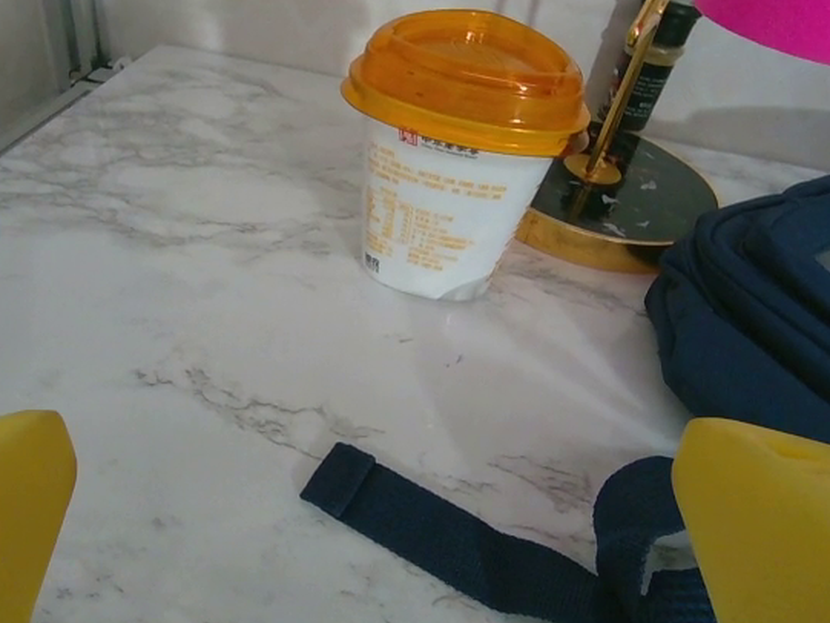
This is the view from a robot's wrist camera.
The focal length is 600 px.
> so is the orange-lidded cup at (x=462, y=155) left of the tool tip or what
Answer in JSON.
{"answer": false}
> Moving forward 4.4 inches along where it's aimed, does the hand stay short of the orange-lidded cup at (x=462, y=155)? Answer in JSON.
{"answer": true}
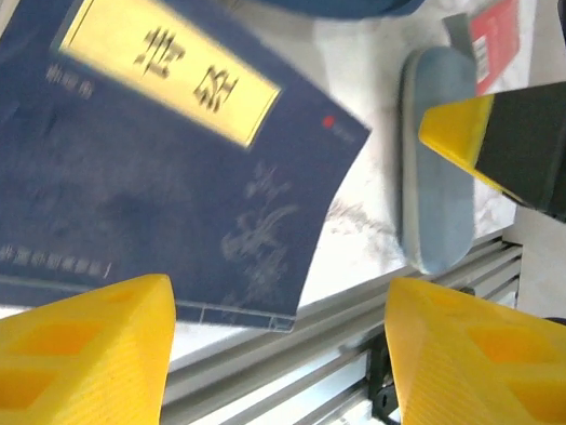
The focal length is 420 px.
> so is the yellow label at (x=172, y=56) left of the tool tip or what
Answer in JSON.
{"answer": true}
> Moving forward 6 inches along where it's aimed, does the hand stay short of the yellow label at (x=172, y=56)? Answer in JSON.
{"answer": false}
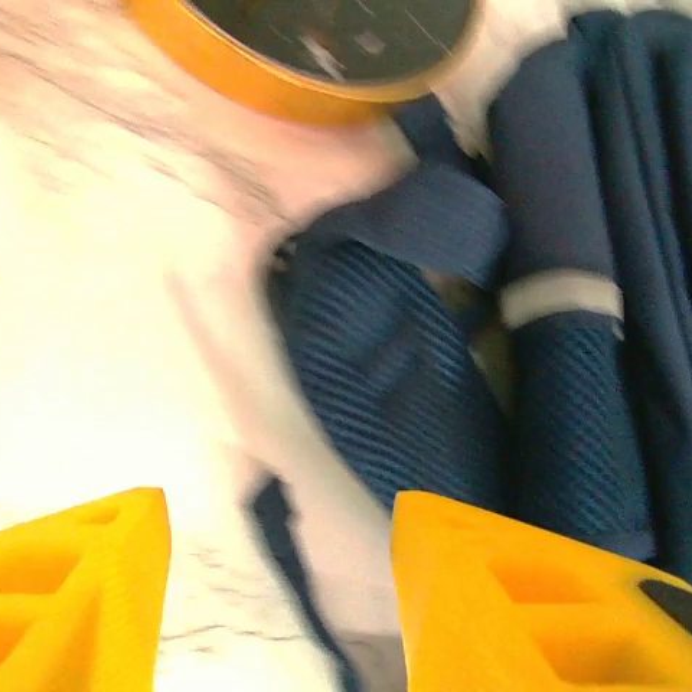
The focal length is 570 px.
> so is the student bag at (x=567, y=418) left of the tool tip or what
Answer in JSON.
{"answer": false}
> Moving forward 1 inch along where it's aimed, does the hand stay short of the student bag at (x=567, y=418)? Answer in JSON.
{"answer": true}
